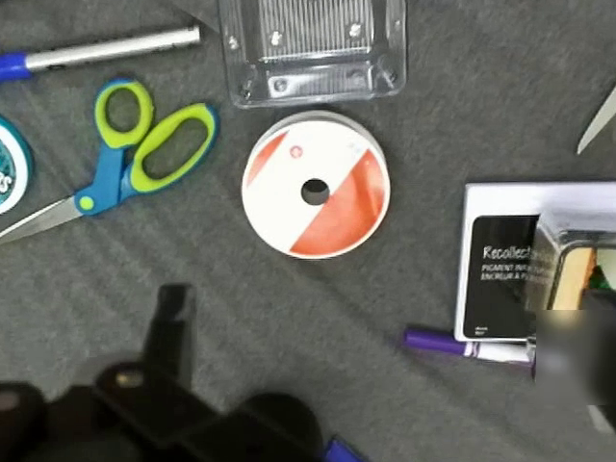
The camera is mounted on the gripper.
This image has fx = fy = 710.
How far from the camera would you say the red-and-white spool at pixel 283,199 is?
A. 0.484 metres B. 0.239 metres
A
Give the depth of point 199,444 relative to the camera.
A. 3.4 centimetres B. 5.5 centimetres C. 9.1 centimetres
C
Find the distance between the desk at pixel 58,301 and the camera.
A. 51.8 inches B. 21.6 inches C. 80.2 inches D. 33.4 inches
B
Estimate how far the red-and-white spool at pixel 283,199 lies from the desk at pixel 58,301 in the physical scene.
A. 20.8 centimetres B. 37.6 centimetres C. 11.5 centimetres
A
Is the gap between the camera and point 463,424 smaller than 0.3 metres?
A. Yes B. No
B
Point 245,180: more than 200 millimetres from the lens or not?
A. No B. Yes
B
